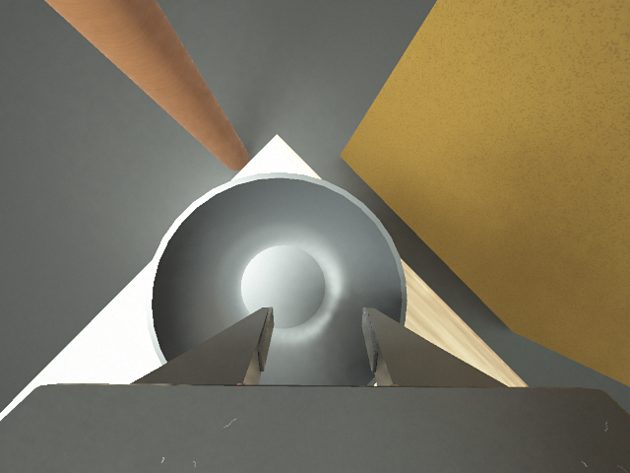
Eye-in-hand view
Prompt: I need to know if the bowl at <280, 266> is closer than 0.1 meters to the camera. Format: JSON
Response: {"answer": false}

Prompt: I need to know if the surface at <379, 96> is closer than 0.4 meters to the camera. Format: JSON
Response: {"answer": false}

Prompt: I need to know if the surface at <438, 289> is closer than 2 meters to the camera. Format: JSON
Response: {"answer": true}

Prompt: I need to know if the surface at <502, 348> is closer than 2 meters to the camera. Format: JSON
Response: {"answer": true}

